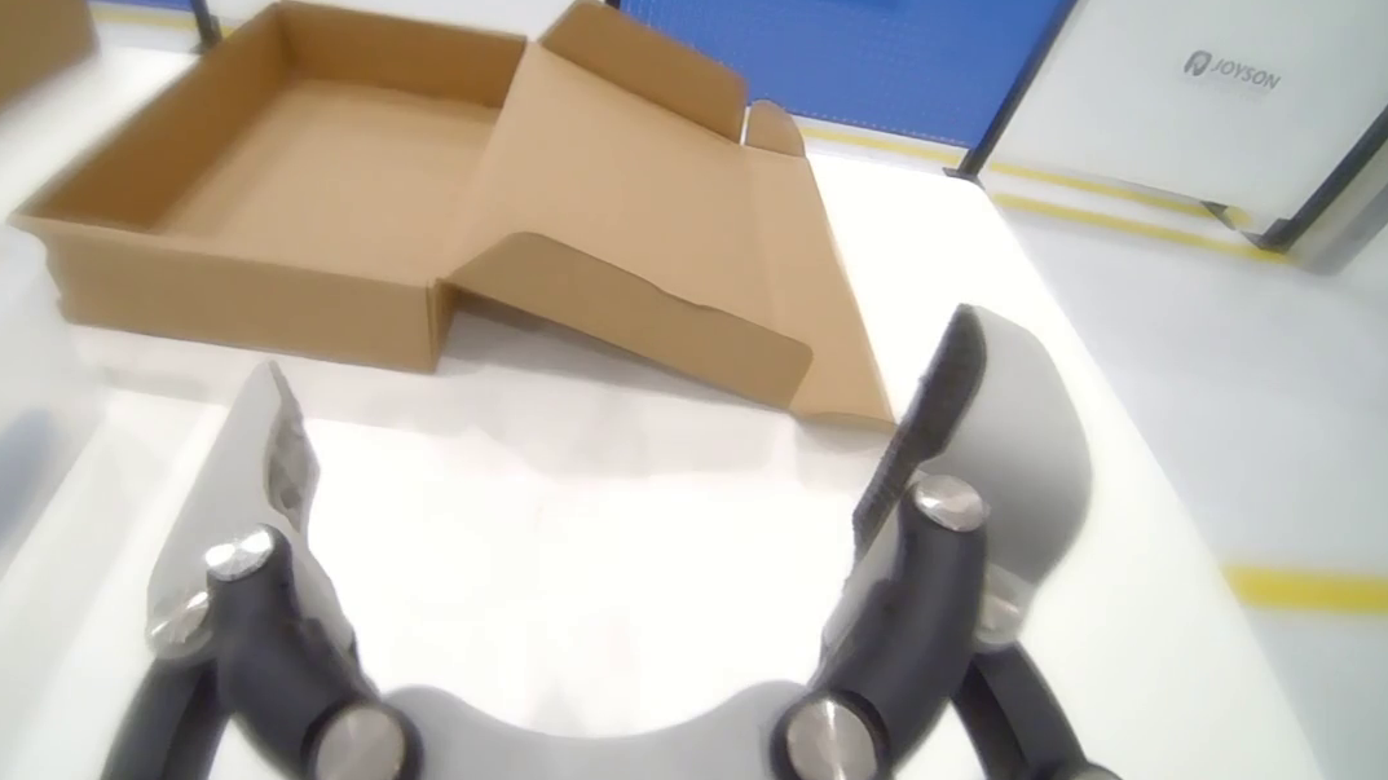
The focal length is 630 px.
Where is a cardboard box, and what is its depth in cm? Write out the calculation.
Pixel: (334, 173)
Edges: (116, 138), (826, 224)
Apparent size = √((826 − 116)² + (224 − 138)²) = 715 px
Actual size ≈ 48.9 cm
Depth = focal length × actual size / apparent size = 630 × 48.9 / 715 = 43.1 cm
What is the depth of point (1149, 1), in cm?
203.0
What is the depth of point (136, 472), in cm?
28.1
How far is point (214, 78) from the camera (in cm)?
43.6
